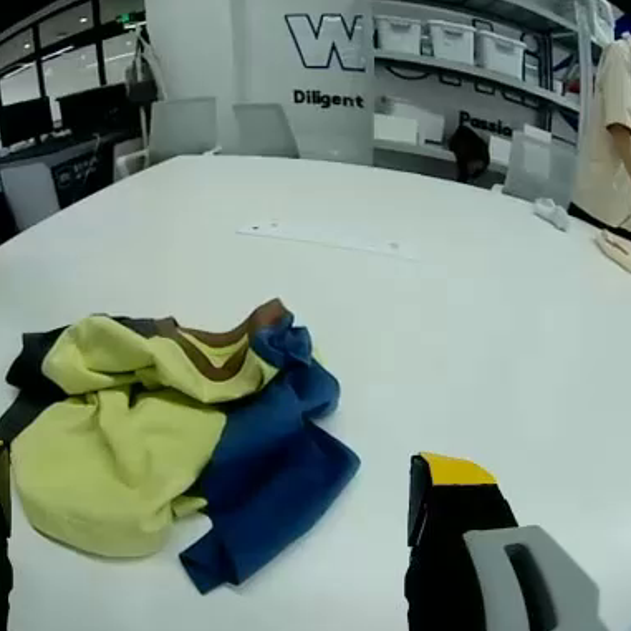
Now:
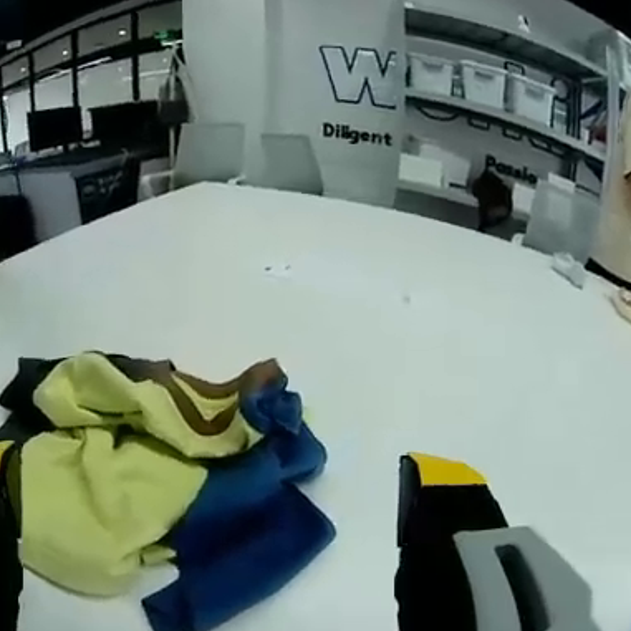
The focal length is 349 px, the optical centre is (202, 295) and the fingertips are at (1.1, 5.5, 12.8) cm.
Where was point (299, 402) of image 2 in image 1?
[307, 335]
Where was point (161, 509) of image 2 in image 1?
[186, 458]
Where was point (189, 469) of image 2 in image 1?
[207, 416]
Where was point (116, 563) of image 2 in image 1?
[150, 519]
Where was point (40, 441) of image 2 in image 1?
[53, 411]
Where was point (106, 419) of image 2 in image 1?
[118, 379]
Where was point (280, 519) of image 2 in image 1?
[303, 454]
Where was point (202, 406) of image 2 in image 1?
[211, 355]
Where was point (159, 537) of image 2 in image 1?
[188, 486]
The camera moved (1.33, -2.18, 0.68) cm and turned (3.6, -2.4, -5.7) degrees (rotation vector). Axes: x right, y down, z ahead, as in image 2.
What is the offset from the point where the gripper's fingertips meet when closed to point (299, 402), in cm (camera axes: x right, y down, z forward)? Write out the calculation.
Same point in image 1: (307, 335)
Lens distortion: too large to triangulate
Estimated depth ≈ 21.9 cm
Right of the camera ≈ 6.5 cm
Down from the camera ≈ 7.1 cm
From the fingertips = (right, down, depth) - fingertips = (6.5, 7.1, 21.9) - (1.1, 5.5, 12.8) = (5.4, 1.6, 9.1) cm
Between the fingers? no
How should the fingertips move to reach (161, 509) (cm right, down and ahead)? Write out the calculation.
Same point in image 1: (186, 458)
Lens distortion: too large to triangulate
Estimated depth ≈ 19.4 cm
Right of the camera ≈ -2.6 cm
Down from the camera ≈ 13.8 cm
From the fingertips = (right, down, depth) - fingertips = (-2.6, 13.8, 19.4) - (1.1, 5.5, 12.8) = (-3.7, 8.3, 6.6) cm
Between the fingers? no
